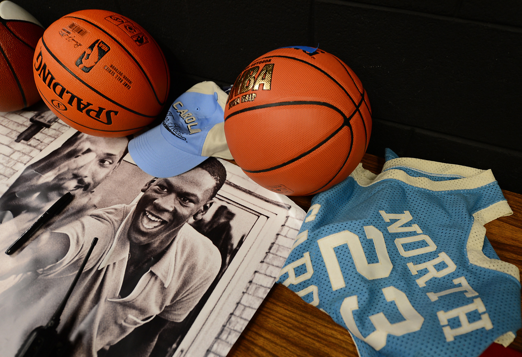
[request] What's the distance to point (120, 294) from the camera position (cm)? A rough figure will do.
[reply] 58 cm.
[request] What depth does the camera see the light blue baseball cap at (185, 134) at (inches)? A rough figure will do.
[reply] About 28 in.
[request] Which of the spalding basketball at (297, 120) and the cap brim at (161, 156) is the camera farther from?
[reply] The cap brim.
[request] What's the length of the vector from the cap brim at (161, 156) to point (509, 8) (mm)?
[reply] roughly 575 mm
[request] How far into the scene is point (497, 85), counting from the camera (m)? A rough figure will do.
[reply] Point (497, 85) sits about 0.58 m away.
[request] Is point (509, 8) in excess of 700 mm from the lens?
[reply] No.
